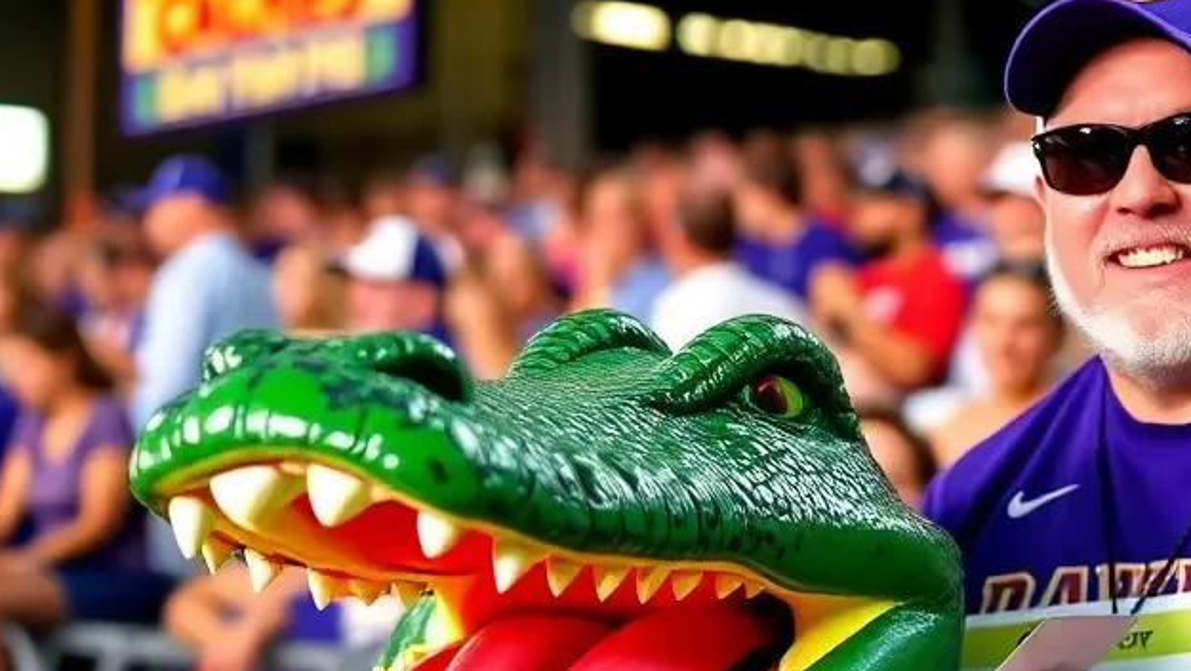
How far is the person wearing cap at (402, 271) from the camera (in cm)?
513.7
